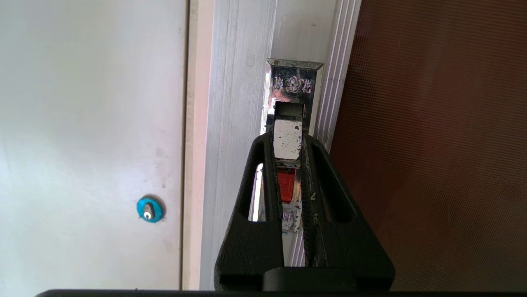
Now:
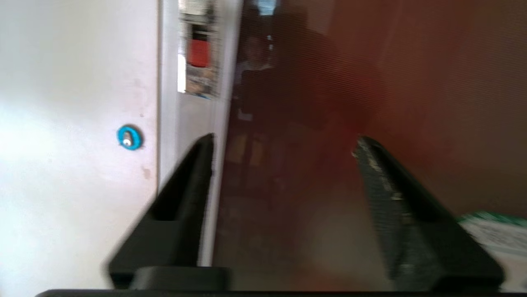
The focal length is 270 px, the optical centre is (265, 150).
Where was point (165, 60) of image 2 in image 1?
[191, 129]
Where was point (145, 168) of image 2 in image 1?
[167, 241]
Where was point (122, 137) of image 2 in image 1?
[142, 209]
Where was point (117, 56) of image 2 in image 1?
[138, 125]
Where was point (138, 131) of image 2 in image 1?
[160, 203]
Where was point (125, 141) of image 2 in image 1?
[145, 213]
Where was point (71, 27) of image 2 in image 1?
[90, 98]
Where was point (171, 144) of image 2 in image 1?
[197, 218]
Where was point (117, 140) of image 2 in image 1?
[137, 211]
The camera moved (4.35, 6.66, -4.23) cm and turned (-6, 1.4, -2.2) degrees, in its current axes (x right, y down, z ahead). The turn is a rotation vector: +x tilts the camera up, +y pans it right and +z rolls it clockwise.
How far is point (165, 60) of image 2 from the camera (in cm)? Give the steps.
Same point in image 1: (191, 129)
Lens distortion: small
Without the rotation = (191, 129) rotated by (6, -1.4, 2.2) degrees = (184, 97)
Parallax in y = 97 - 60 = 37 px
Pixels from centre = 97 - 150 = -53 px
Depth = (focal length * move down - pixels from centre * move ahead) / parallax = (270 * 6.66 - (-53) * (-4.23)) / 37 = (1798.2 - 224.19) / 37 = 1574.01 / 37 = 42.5 cm
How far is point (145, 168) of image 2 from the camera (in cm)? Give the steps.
Same point in image 1: (167, 241)
Lens distortion: small
Without the rotation = (167, 241) rotated by (6, -1.4, 2.2) degrees = (160, 207)
Parallax in y = 207 - 168 = 39 px
Pixels from centre = 207 - 150 = 57 px
Depth = (focal length * move down - pixels from centre * move ahead) / parallax = (270 * 6.66 - 57 * (-4.23)) / 39 = (1798.2 - (-241.11)) / 39 = 2039.31 / 39 = 52.3 cm
